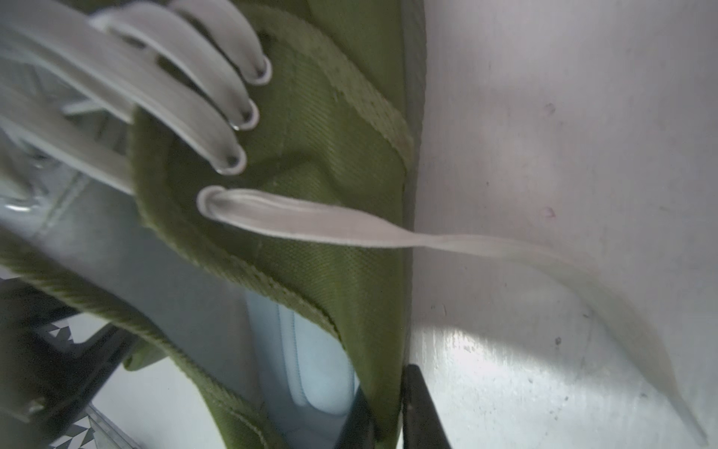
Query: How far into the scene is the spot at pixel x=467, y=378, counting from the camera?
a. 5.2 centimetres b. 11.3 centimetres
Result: b. 11.3 centimetres
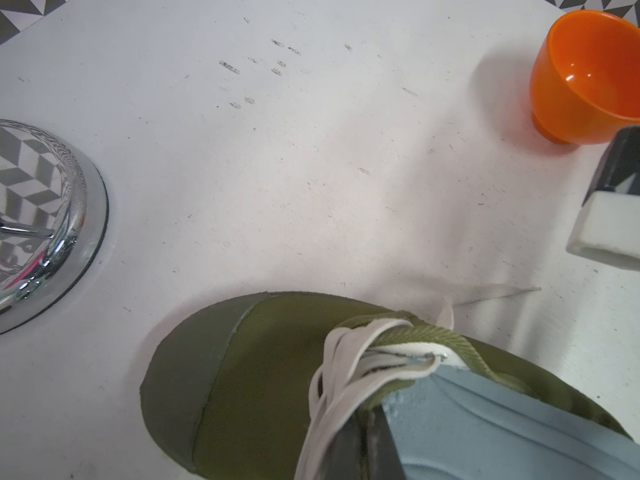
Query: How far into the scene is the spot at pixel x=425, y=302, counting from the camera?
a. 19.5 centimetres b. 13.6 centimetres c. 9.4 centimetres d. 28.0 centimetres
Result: a. 19.5 centimetres
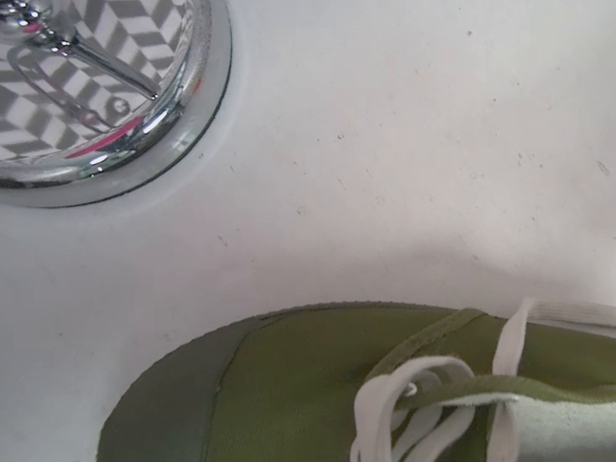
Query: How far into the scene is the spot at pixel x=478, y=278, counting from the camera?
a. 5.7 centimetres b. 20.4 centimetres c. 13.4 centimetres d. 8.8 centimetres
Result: b. 20.4 centimetres
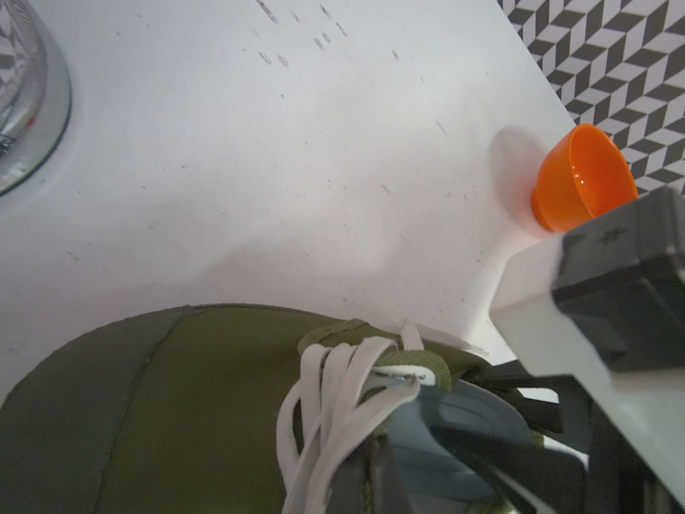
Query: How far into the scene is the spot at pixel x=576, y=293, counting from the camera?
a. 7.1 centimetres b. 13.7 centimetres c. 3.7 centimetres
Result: a. 7.1 centimetres
